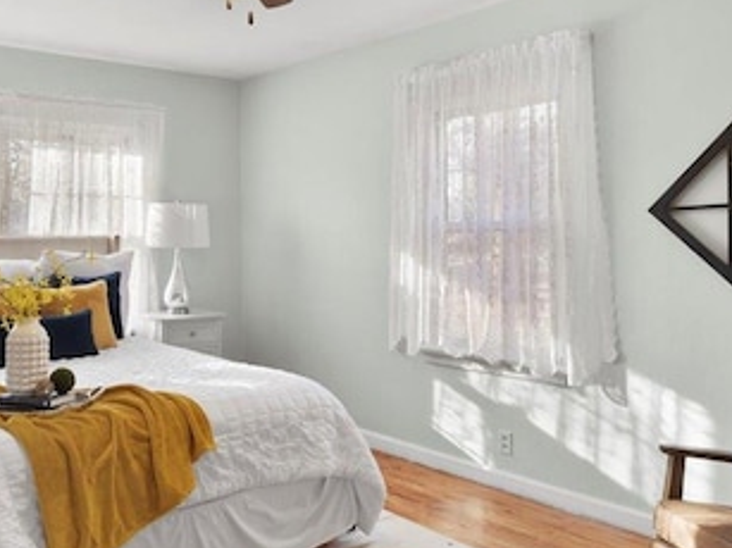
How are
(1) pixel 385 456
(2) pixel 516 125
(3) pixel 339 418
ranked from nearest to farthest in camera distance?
(3) pixel 339 418 → (2) pixel 516 125 → (1) pixel 385 456

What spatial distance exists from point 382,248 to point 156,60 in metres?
2.03

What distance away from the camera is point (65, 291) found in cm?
386

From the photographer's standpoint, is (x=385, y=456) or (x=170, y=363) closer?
(x=170, y=363)

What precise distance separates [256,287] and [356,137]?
1466 mm

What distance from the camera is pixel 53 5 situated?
150 inches

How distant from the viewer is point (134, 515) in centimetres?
256

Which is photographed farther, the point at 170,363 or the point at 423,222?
the point at 423,222

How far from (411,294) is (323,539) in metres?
1.70

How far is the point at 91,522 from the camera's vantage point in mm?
2385

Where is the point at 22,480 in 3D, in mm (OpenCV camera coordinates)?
(-1077, 651, 2281)

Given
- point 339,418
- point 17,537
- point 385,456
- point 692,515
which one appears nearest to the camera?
point 17,537

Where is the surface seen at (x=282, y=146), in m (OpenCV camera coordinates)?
(-0.62, -0.93, 5.52)

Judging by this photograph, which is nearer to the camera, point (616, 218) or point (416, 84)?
point (616, 218)

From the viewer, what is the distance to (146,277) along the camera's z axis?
5.24 metres

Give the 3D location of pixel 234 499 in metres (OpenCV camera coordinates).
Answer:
(-0.51, 0.86, 2.93)

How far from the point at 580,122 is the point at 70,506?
287cm

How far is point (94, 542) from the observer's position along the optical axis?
2.39 m

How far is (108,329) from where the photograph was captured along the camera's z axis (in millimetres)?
4060

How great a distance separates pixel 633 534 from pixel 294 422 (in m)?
1.71

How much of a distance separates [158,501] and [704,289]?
8.06 feet

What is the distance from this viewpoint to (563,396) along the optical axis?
406 centimetres

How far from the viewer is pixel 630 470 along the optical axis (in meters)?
3.83
